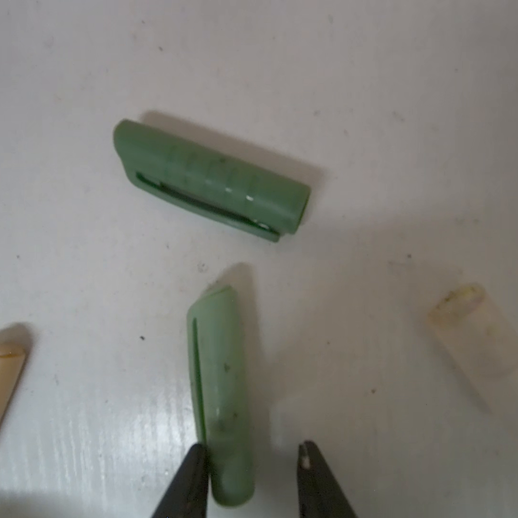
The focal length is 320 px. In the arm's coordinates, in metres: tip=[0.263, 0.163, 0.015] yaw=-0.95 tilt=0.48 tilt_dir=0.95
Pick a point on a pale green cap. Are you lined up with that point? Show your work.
Pale green cap: pixel (221, 356)
Spot straight below the gripper: (248, 461)
Gap right in the picture ≈ -0.007 m
Gap up in the picture ≈ 0.030 m
Picture right, in the arm's axes = (cos(yaw), sin(yaw)) = (cos(-0.95), sin(-0.95)) = (0.582, -0.813)
Picture up, in the arm's axes = (-sin(yaw), cos(yaw)) = (0.813, 0.582)
Move = gap right · picture right + gap up · picture up = -0.007 · (0.582, -0.813) + 0.030 · (0.813, 0.582) = (0.020, 0.023) m
Goal = tip + move = (0.263, 0.163) + (0.020, 0.023) = (0.283, 0.186) m
Distance to move = √(0.020² + 0.023²) = 0.030 m
Lined up (within 0.02 m)? 0.030 ≥ 0.02, so no
